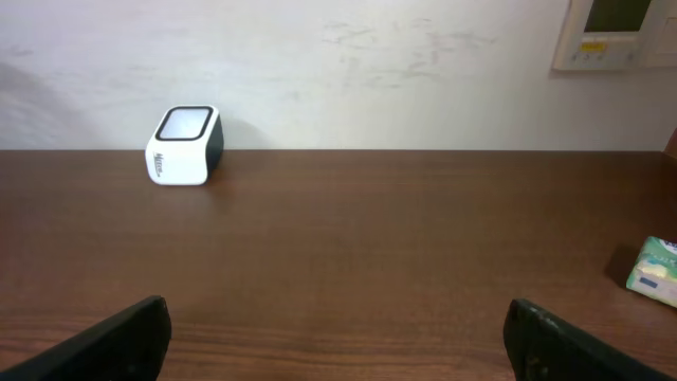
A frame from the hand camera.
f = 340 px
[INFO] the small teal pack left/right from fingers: 29 cm right
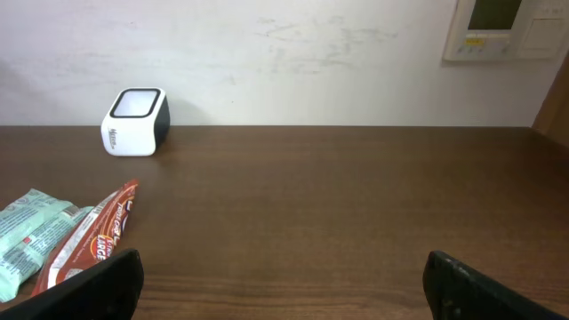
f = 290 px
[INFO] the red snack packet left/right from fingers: 20 cm left
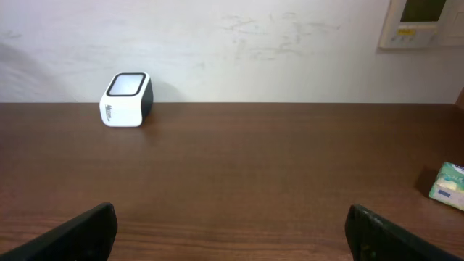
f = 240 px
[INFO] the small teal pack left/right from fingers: 29 cm right
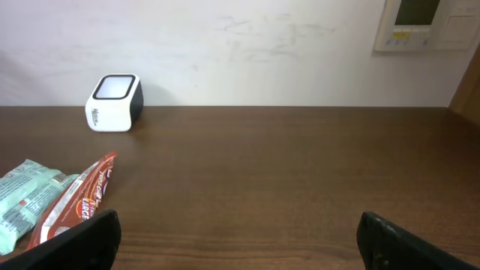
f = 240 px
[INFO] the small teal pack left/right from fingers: 26 cm left
